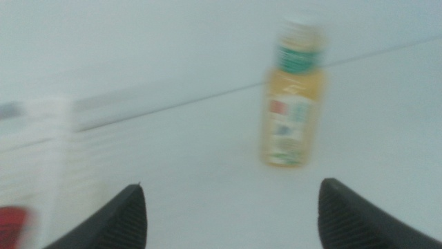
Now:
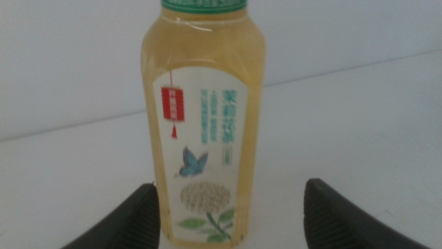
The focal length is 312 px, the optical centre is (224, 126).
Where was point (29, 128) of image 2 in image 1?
[180, 97]
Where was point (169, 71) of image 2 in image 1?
[277, 95]
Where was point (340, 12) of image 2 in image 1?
[387, 8]
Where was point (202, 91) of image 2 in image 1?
[290, 103]
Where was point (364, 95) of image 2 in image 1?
[400, 73]
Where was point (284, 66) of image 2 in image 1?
[340, 50]
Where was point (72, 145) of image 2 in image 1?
[207, 109]
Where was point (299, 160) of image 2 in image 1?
[341, 122]
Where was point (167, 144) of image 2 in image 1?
[272, 122]
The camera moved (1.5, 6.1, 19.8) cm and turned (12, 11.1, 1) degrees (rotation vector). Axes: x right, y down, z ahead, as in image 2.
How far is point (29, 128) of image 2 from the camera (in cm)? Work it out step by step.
Same point in image 1: (180, 97)
Lens distortion: small
Corrected for the turn = (180, 97) rotated by (-12, -11.1, -1) degrees = (115, 164)
Shift in x = 115 − 29 = 86 px
Pixels from centre = 115 − 224 = -109 px
Depth = (focal length × move right − pixels from centre × move ahead) ÷ shift = (312 × 1.5 − (-109) × 19.8) ÷ 86 = (468 − (-2158.2)) ÷ 86 = 2626.2 ÷ 86 = 30.5 cm
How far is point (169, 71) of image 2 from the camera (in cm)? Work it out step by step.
Same point in image 1: (277, 95)
Lens distortion: small
Corrected for the turn = (277, 95) rotated by (-12, -11.1, -1) degrees = (216, 160)
Shift in y = 160 − 71 = 89 px
Pixels from centre = 160 − 126 = 34 px
Depth = (focal length × move down − pixels from centre × move ahead) ÷ shift = (312 × 6.1 − 34 × 19.8) ÷ 89 = (1903.2 − 673.2) ÷ 89 = 1230 ÷ 89 = 13.8 cm
